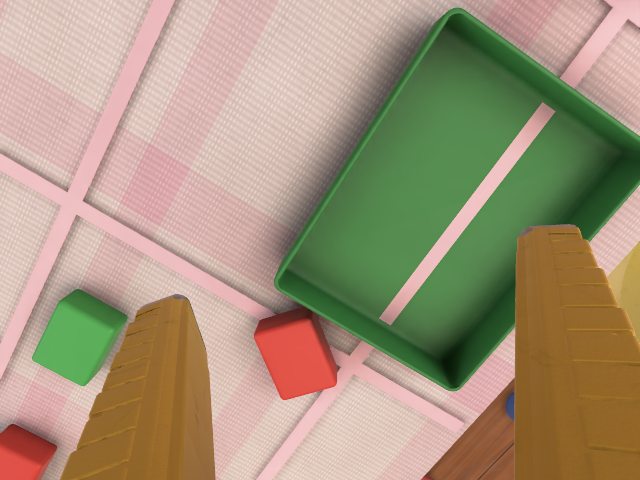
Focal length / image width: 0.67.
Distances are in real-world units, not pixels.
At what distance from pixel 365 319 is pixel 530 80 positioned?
252 mm

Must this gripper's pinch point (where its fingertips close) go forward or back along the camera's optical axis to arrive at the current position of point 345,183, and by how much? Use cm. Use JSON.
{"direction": "forward", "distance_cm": 22.8}

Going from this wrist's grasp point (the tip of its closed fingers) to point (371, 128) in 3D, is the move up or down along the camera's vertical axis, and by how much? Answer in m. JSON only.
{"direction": "up", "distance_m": 0.107}

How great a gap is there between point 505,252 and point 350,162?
17.8cm

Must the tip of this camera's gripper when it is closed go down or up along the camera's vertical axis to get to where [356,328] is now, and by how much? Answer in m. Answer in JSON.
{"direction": "down", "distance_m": 0.059}

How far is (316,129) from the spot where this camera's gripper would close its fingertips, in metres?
0.250

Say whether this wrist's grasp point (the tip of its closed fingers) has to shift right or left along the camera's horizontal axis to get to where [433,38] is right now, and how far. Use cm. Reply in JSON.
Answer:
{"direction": "right", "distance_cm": 7.0}

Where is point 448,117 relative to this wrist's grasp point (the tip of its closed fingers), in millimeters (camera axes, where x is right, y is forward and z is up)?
(98, 207, 126)

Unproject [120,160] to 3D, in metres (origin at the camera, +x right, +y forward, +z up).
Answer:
(-0.184, 0.403, 0.073)

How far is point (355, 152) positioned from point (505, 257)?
0.594ft

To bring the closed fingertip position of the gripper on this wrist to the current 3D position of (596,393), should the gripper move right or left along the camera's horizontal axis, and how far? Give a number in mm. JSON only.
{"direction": "right", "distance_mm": 34}

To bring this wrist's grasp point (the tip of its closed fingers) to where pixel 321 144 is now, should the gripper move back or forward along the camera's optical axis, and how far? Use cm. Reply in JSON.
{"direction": "forward", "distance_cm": 22.3}

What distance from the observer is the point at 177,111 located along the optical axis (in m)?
0.387

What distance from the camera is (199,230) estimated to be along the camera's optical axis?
0.420m

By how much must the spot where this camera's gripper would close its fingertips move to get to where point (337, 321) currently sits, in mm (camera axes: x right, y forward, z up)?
(4, 220, -51)

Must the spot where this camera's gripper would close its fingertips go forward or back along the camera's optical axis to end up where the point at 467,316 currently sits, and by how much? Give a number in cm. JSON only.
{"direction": "forward", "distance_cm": 26.2}

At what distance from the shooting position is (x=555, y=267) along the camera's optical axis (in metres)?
0.117

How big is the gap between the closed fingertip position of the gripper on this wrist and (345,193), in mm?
240

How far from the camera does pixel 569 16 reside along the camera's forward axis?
0.350 meters

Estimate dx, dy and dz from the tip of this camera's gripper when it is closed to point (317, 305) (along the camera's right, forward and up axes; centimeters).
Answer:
(-1.4, 22.4, -3.8)
